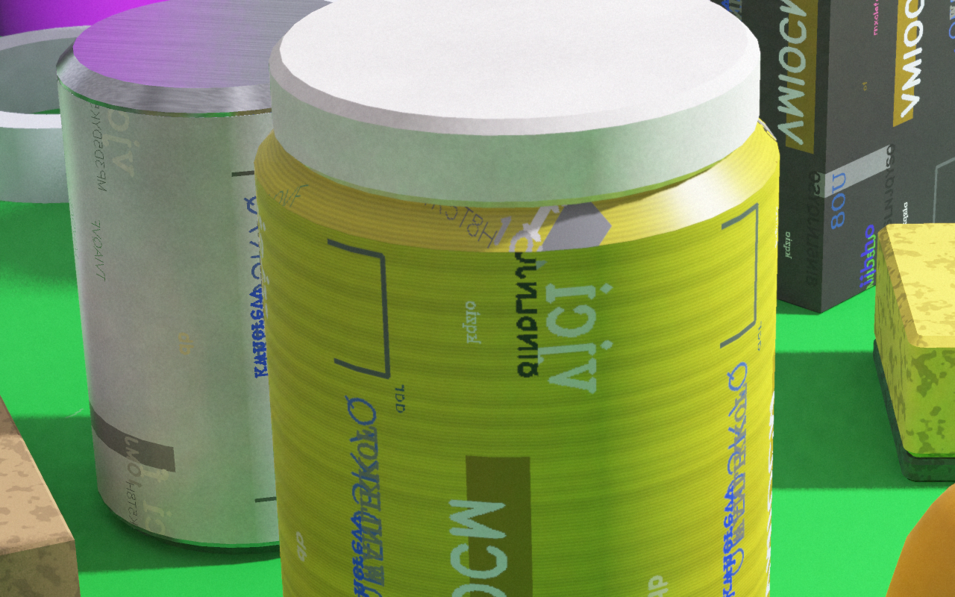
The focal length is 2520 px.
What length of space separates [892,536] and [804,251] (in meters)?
0.12

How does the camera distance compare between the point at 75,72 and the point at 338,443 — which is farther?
the point at 75,72

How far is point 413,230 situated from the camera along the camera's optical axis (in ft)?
1.30

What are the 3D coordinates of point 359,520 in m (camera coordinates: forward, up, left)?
(0.422, -0.037, 0.020)

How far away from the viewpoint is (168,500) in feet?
1.83

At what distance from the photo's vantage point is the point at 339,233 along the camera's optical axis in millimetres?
402

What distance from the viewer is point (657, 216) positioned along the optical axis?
1.307ft

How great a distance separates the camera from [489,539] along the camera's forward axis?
41.3 centimetres

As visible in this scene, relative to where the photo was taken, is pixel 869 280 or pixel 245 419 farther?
pixel 869 280

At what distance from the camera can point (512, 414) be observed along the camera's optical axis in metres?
0.40

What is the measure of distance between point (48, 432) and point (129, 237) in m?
0.10

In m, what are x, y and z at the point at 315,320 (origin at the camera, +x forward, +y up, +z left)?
(0.413, -0.004, 0.026)

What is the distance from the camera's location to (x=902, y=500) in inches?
22.79

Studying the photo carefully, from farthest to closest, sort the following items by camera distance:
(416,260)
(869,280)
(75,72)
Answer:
1. (869,280)
2. (75,72)
3. (416,260)

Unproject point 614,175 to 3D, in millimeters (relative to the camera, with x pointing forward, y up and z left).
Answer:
(394, 19, -21)

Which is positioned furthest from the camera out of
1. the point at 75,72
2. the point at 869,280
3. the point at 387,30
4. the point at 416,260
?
the point at 869,280

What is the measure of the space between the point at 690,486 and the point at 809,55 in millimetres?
252

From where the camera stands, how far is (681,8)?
438mm

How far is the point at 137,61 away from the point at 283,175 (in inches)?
5.11

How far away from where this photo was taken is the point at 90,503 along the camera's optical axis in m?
0.59

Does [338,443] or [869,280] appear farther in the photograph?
[869,280]

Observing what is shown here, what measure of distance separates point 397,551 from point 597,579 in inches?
1.33
